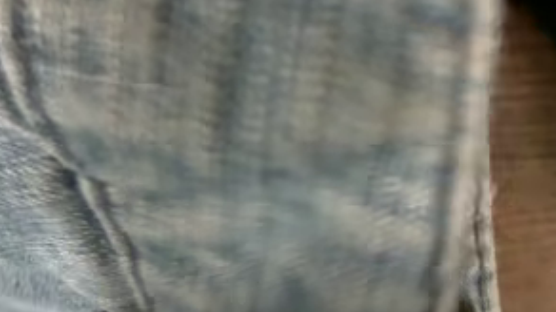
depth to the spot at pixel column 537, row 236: 10.9cm
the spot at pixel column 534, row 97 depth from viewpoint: 10.1cm
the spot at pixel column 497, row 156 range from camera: 10.5cm
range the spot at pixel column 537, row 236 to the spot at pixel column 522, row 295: 1.2cm
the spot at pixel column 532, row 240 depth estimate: 10.9cm
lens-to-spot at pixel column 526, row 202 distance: 10.7cm
